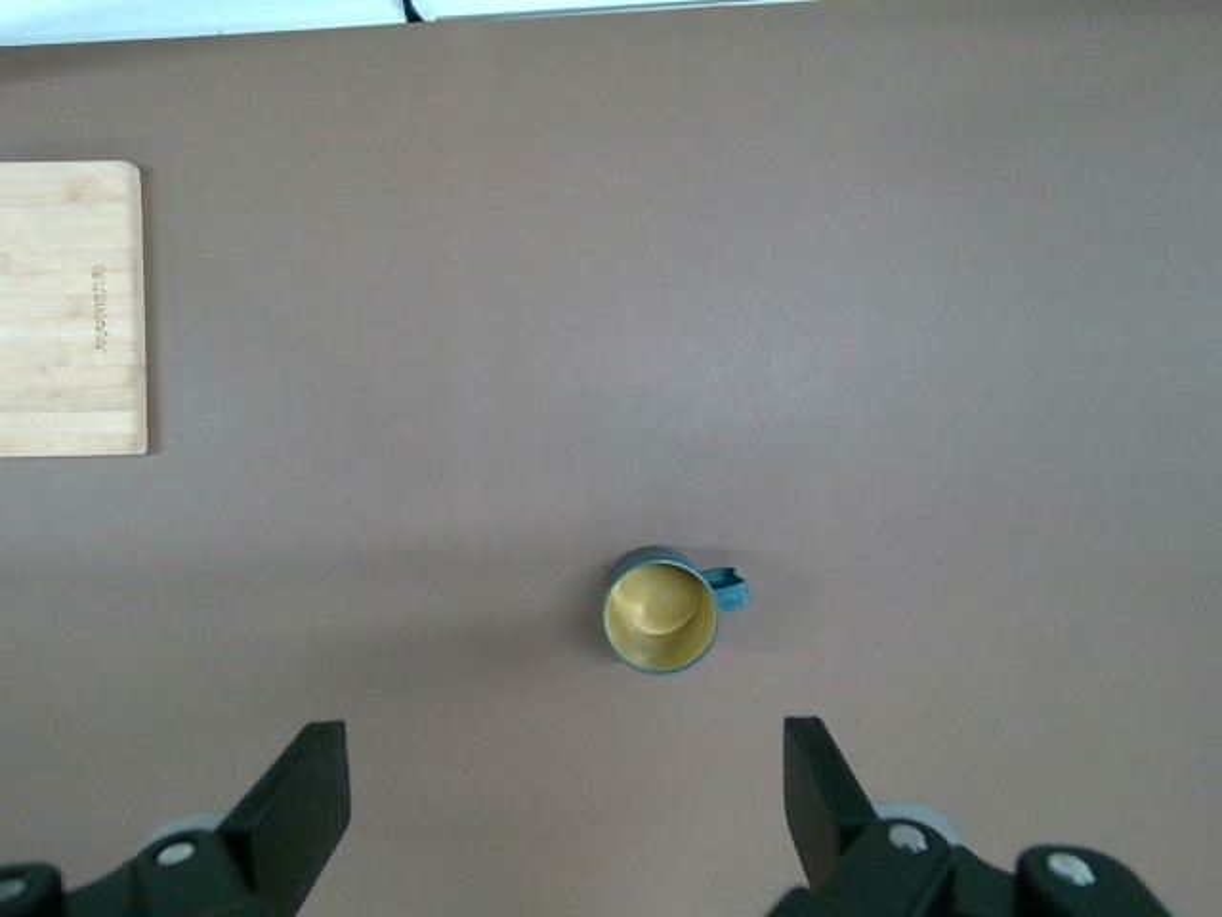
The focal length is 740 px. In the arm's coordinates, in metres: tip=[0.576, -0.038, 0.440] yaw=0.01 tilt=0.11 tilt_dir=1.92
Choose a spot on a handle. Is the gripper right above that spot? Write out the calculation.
Handle: pixel (732, 591)
Spot straight below the gripper: (619, 528)
Gap right in the picture: about 0.087 m
Gap up in the picture: about -0.044 m
Picture right, in the arm's axes = (cos(yaw), sin(yaw)) = (cos(0.01), sin(0.01)) = (1.000, 0.010)
Picture up, in the arm's axes = (-sin(yaw), cos(yaw)) = (-0.010, 1.000)
Move = gap right * picture right + gap up * picture up = 0.087 * (1.000, 0.010) + (-0.044) * (-0.010, 1.000) = (0.087, -0.043) m
Goal = tip + move = (0.576, -0.038) + (0.087, -0.043) = (0.663, -0.081) m
Length of the move = sqrt(0.087^2 + (-0.043)^2) = 0.097 m
Lined up (within 0.02 m)? 0.097 >= 0.02, so no
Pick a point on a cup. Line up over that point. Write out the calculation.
Cup: pixel (663, 606)
Spot straight below the gripper: (619, 528)
Gap right in the picture: about 0.035 m
Gap up in the picture: about -0.062 m
Picture right, in the arm's axes = (cos(yaw), sin(yaw)) = (cos(0.01), sin(0.01)) = (1.000, 0.010)
Picture up, in the arm's axes = (-sin(yaw), cos(yaw)) = (-0.010, 1.000)
Move = gap right * picture right + gap up * picture up = 0.035 * (1.000, 0.010) + (-0.062) * (-0.010, 1.000) = (0.036, -0.062) m
Goal = tip + move = (0.576, -0.038) + (0.036, -0.062) = (0.612, -0.100) m
Length of the move = sqrt(0.036^2 + (-0.062)^2) = 0.072 m
Already lined up (within 0.02 m)? 0.072 >= 0.02, so no
